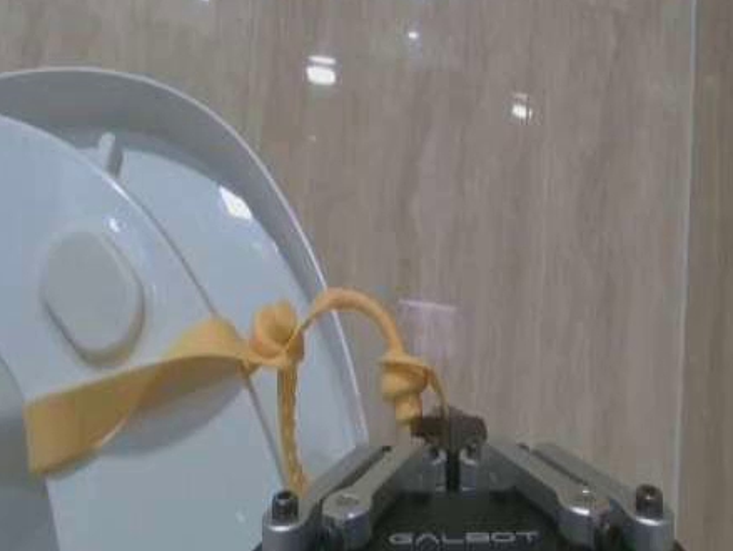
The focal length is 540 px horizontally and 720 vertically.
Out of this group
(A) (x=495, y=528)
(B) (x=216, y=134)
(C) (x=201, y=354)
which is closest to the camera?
(A) (x=495, y=528)

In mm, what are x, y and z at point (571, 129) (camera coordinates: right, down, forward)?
(224, -120, 562)

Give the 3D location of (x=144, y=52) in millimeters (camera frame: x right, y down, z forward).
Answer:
(-227, -174, 583)

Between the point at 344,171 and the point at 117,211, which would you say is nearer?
the point at 117,211

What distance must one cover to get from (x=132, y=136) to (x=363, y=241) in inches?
10.41

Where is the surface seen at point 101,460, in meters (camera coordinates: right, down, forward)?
(-0.098, 0.051, 0.213)

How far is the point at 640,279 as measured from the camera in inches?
21.23

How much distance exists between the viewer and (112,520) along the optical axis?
0.215 meters

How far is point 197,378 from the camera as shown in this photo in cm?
21.5

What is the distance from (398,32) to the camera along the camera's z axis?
0.580 meters

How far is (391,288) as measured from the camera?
55.6cm

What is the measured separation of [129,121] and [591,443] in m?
0.459

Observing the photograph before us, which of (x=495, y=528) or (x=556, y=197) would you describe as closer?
(x=495, y=528)

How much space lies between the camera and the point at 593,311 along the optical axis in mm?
540

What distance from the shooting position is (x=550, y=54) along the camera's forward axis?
57.1 centimetres

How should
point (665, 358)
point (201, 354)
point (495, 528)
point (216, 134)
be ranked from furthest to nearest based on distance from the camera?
point (665, 358) → point (216, 134) → point (201, 354) → point (495, 528)

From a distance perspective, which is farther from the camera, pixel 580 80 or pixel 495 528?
pixel 580 80

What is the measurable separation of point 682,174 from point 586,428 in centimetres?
23.3

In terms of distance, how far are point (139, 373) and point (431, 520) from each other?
12.7cm

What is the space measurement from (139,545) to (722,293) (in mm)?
500

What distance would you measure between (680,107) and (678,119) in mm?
11

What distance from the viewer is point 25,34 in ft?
1.917

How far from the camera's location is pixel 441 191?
564 millimetres
